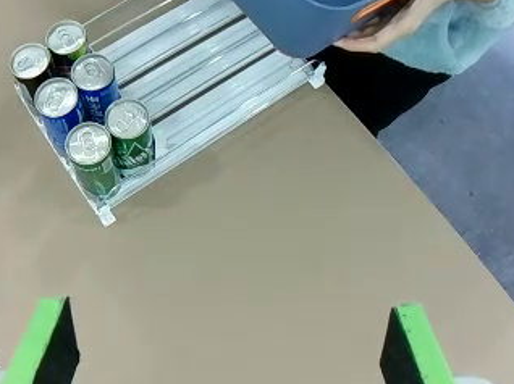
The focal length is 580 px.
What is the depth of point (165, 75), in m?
0.830
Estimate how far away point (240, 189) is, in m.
0.773
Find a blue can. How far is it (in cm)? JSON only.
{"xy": [94, 78], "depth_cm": 66.8}
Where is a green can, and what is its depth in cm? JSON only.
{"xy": [89, 155], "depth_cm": 63.0}
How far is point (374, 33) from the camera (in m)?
0.580
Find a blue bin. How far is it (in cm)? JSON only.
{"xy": [306, 5], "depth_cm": 50.0}
